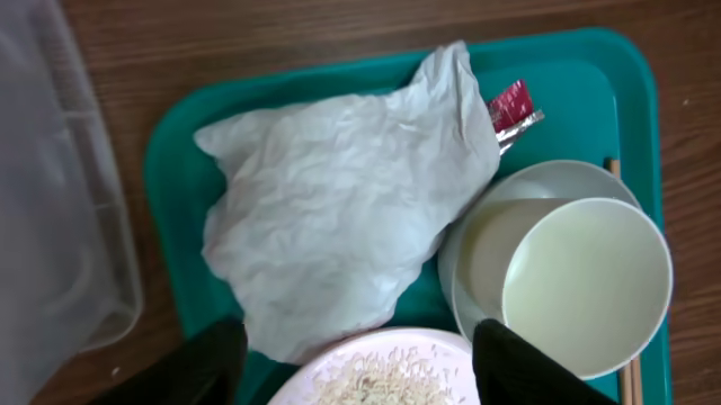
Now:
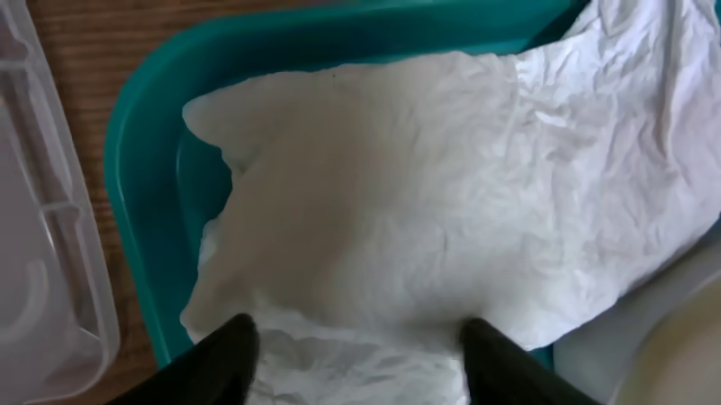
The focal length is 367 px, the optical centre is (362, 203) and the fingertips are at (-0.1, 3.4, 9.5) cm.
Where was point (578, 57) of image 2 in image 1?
[418, 95]
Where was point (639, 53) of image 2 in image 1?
[446, 91]
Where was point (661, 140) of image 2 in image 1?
[461, 133]
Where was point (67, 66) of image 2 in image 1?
[111, 114]
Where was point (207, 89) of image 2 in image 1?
[209, 122]
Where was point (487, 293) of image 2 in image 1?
[380, 217]
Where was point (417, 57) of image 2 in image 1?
[331, 98]
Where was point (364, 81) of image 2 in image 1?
[303, 112]
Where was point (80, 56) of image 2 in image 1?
[118, 107]
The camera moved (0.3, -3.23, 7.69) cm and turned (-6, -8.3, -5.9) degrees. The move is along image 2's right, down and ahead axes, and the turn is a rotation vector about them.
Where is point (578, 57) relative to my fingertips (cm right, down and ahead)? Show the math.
Same point in image 1: (418, 95)
Lens distortion: small
With the camera's turn undone = (418, 95) rotated by (6, 8.3, 5.9) degrees = (491, 57)
Disparity in x = 491 - 578 = -87 px
Pixels from centre = 491 - 362 = 129 px
Depth = (focal length * move right - pixels from centre * move ahead) / disparity = (367 * 0.3 - 129 * 7.69) / (-87) = (110.1 - 992.01) / (-87) = -881.91 / (-87) = 10.1 cm
Right of the camera = (x - centre x) * depth / focal length = (578 - 362) * 10.1 / 367 = 5.9 cm
Down from the camera = (y - centre y) * depth / focal length = (57 - 203) * 10.1 / 367 = -4.0 cm
From the fingertips = (right, down, depth) - fingertips = (5.9, -4.0, 10.1) - (-0.1, 3.4, 9.5) = (6.0, -7.4, 0.6) cm
Between the fingers? no
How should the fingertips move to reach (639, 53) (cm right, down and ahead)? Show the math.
Same point in image 1: (446, 91)
Lens distortion: small
With the camera's turn undone = (446, 91) rotated by (6, 8.3, 5.9) degrees = (523, 54)
Disparity in x = 523 - 639 = -116 px
Pixels from centre = 523 - 362 = 161 px
Depth = (focal length * move right - pixels from centre * move ahead) / disparity = (367 * 0.3 - 161 * 7.69) / (-116) = (110.1 - 1238.09) / (-116) = -1127.99 / (-116) = 9.7 cm
Right of the camera = (x - centre x) * depth / focal length = (639 - 362) * 9.7 / 367 = 7.3 cm
Down from the camera = (y - centre y) * depth / focal length = (53 - 203) * 9.7 / 367 = -4.0 cm
From the fingertips = (right, down, depth) - fingertips = (7.3, -4.0, 9.7) - (-0.1, 3.4, 9.5) = (7.4, -7.4, 0.2) cm
Between the fingers? no
